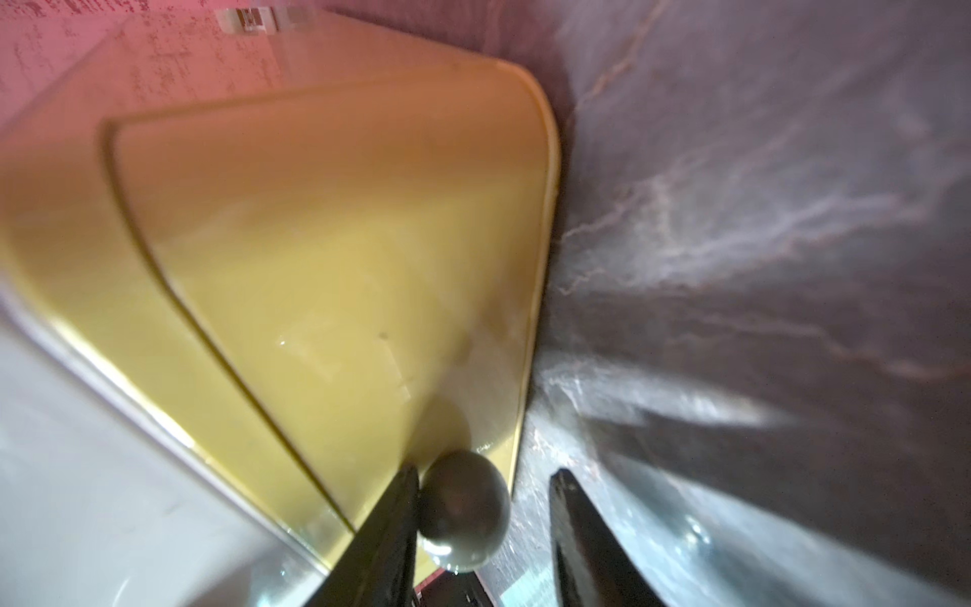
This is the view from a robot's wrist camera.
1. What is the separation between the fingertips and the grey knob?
8 millimeters
